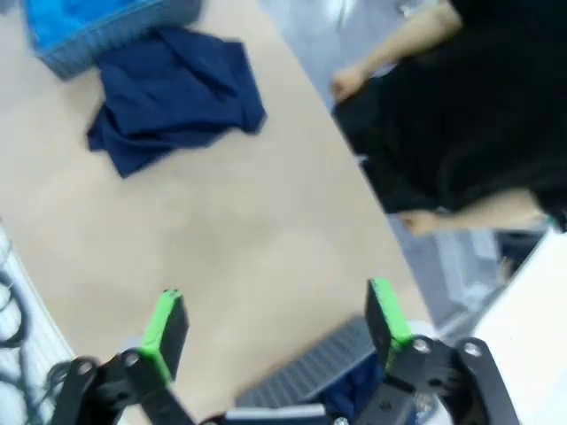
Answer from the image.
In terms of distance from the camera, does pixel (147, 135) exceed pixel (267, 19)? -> no
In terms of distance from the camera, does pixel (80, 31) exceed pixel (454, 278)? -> no
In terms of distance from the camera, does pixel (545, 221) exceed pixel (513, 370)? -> yes
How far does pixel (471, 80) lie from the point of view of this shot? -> about 41.9cm
